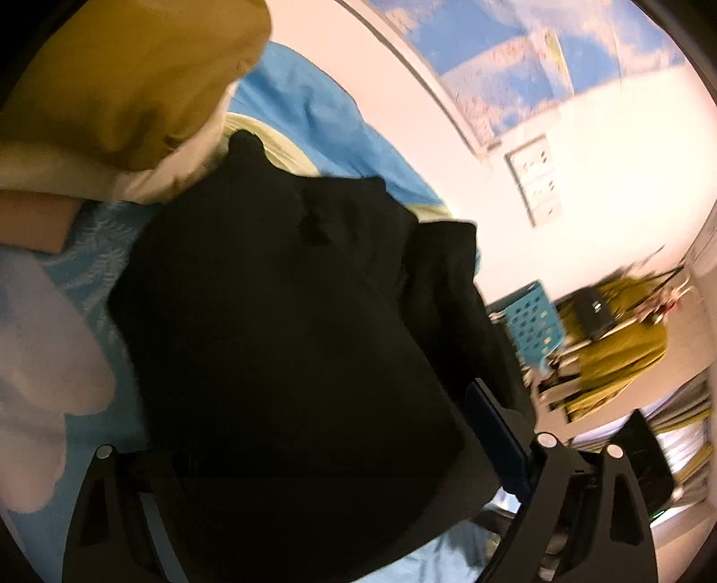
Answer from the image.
### I need the actual distance from point (140, 448) to point (158, 435), not the on-screen one. (Unit: m)
0.010 m.

### What distance is point (483, 160) from the camera at in m?
0.349 m.

### Which has the lower depth value, point (540, 161) or point (575, 340)?
Point (540, 161).

### How far off is point (158, 435) from whoever took this picture in m?
0.074 m.

### which one closer to camera, point (140, 448) or point (506, 309)?
Point (140, 448).

### How far does the camera sit from point (344, 101) in m?
0.243 m.

### What is the distance between point (506, 309) and point (483, 160), measured point to point in m?
0.602 m.

